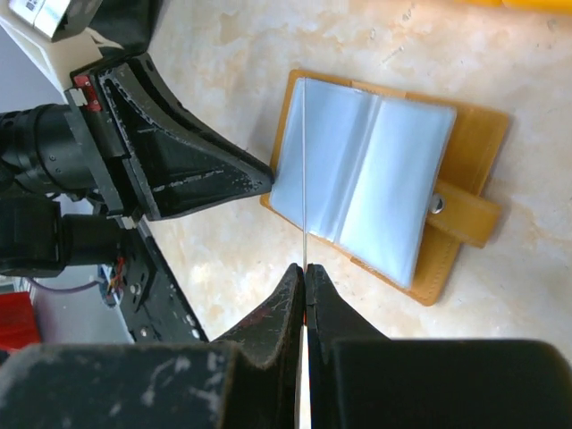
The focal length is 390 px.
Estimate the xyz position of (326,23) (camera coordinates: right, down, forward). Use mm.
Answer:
(28, -131, 263)

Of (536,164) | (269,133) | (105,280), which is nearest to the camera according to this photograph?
(536,164)

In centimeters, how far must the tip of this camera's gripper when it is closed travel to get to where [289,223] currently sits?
14.0

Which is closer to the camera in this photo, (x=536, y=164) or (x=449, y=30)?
(x=536, y=164)

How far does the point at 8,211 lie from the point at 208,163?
0.274m

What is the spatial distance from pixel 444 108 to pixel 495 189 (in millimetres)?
46

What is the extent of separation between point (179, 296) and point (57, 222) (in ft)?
0.541

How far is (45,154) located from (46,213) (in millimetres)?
212

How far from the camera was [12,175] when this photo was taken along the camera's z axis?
0.854 feet

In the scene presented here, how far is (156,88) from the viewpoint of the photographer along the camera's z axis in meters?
0.262

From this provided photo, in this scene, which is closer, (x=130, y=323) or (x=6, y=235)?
(x=6, y=235)

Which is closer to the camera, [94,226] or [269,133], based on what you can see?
[269,133]

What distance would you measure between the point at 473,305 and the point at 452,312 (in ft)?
0.039

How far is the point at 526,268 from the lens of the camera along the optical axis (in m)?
0.167

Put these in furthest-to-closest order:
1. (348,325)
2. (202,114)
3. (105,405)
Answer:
(202,114) > (348,325) > (105,405)

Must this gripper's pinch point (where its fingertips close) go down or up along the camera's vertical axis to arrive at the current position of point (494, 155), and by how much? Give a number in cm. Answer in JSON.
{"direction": "up", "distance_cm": 5.0}

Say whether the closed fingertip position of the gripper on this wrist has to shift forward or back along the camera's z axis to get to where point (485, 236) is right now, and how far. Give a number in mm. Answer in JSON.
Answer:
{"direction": "forward", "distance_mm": 25}

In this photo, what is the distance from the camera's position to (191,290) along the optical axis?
1.285ft

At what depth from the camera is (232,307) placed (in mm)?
340

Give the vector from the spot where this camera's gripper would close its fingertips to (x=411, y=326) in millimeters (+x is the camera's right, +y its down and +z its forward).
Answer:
(62, 41, 62)

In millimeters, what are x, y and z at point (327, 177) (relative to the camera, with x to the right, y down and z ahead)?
(27, -24, 246)

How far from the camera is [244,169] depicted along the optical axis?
0.269 metres

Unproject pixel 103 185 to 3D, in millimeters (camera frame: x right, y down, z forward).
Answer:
(-114, -18, 253)

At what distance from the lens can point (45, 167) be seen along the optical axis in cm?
25.7

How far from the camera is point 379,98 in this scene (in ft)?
0.730

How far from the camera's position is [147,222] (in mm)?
473

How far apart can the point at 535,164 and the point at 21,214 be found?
1.507 ft
